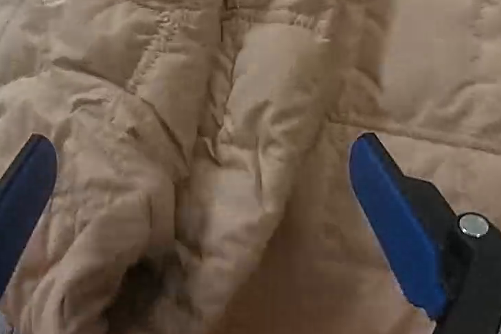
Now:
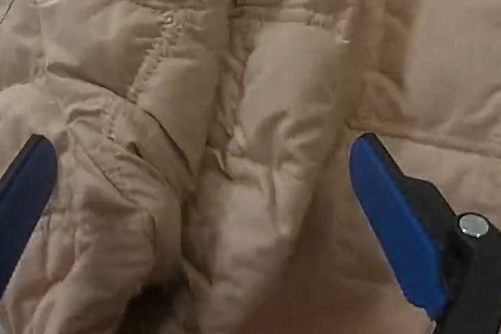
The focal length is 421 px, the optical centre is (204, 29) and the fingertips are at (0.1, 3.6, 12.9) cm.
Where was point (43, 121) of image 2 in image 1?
[48, 110]
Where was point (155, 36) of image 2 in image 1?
[153, 34]
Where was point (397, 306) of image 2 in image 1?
[378, 291]
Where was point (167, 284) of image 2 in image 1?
[161, 261]
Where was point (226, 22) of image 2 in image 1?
[218, 23]
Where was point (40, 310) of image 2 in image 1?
[39, 290]
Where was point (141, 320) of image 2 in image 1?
[136, 293]
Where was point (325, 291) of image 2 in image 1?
[310, 274]
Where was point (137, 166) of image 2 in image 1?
[135, 149]
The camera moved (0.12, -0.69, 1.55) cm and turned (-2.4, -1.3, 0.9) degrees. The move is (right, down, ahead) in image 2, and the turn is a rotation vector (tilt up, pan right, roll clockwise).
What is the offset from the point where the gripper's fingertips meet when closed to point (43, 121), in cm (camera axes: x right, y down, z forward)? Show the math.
Same point in image 1: (48, 110)
Lens distortion: large, but it mostly cancels out here
Without the rotation = (48, 110) rotated by (2.4, 1.3, -0.9) degrees = (61, 94)
Disparity in y = 94 − 121 = -27 px
Pixels from centre = 94 − 29 = 65 px
Depth = (focal length × move down − pixels from centre × move ahead) ÷ disparity = (421 × (-0.69) − 65 × 1.55) ÷ (-27) = (-290.49 − 100.75) ÷ (-27) = -391.24 ÷ (-27) = 14.5 cm
Right of the camera ≈ -6.0 cm
Down from the camera ≈ 3.4 cm
Offset = (right, down, depth) − fingertips = (-6.0, 3.4, 14.5) − (0.1, 3.6, 12.9) = (-6.1, -0.2, 1.6) cm
If I closed now, would that point be between the fingertips? no
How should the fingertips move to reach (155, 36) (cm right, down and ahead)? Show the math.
Same point in image 1: (153, 34)
Lens distortion: small
Without the rotation = (153, 34) rotated by (2.4, 1.3, -0.9) degrees = (163, 17)
Disparity in y = 17 − 36 = -19 px
Pixels from centre = 17 − 29 = -12 px
Depth = (focal length × move down − pixels from centre × move ahead) ÷ disparity = (421 × (-0.69) − (-12) × 1.55) ÷ (-19) = (-290.49 − (-18.6)) ÷ (-19) = -271.89 ÷ (-19) = 14.3 cm
Right of the camera = (x − centre x) × depth ÷ focal length = (155 − 204) × 14.3 ÷ 421 = -1.7 cm
Down from the camera = (y − centre y) × depth ÷ focal length = (36 − 29) × 14.3 ÷ 421 = 0.2 cm
Offset = (right, down, depth) − fingertips = (-1.7, 0.2, 14.3) − (0.1, 3.6, 12.9) = (-1.8, -3.4, 1.4) cm
If I closed now, would that point be between the fingertips? no
